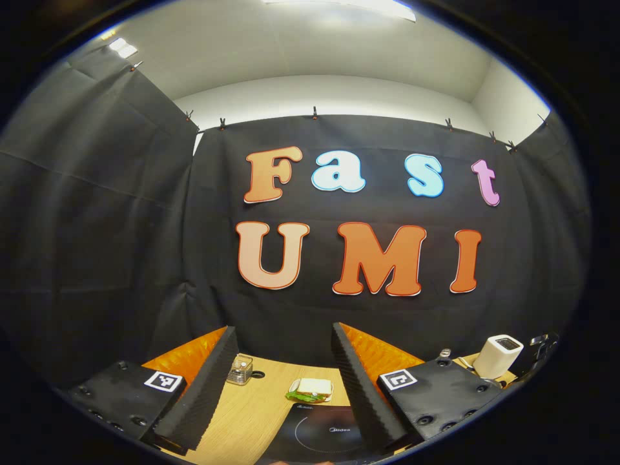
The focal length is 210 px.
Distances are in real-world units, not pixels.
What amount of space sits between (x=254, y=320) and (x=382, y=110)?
1.86 metres

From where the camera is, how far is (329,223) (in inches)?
30.35

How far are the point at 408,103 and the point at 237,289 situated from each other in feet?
6.69

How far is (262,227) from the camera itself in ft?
2.64

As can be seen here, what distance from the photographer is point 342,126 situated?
0.82 m

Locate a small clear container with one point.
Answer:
(240,370)

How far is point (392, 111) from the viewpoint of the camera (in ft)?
4.38

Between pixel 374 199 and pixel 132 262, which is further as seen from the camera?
pixel 374 199

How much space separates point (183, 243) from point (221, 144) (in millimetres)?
596

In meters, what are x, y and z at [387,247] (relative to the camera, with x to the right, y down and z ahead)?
(0.291, 0.060, 0.728)

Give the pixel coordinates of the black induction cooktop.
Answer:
(327, 436)

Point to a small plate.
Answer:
(328,398)

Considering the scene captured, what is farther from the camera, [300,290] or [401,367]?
[300,290]

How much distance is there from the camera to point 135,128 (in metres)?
0.46

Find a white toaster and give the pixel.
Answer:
(498,356)

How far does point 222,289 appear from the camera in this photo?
0.80 m

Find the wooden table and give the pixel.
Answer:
(253, 413)

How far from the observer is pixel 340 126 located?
0.82 metres

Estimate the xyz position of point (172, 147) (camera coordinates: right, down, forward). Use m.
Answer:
(-0.609, -0.449, 0.709)

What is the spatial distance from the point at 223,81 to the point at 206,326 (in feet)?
8.46

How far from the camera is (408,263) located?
709mm

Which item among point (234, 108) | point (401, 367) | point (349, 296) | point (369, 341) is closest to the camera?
point (401, 367)
